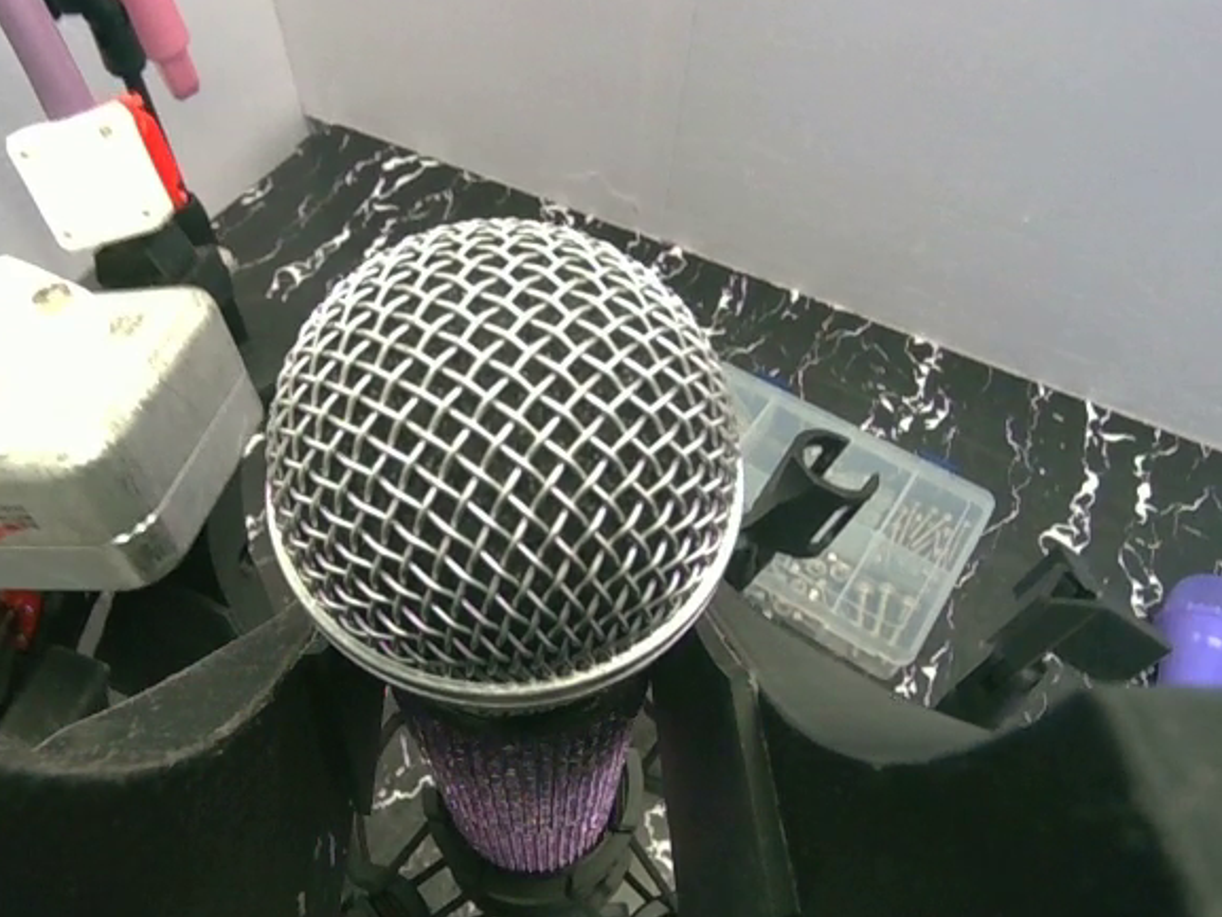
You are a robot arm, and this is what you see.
Input: To put the plain purple microphone at (1208, 619) dead centre, is aiming the camera a bit more to the left the correct fix?
Output: No.
Input: If the image were flipped top-to-bottom, would the plain purple microphone at (1208, 619) lie to the right or left of the glittery lilac microphone at (502, 477)?
Output: Right.
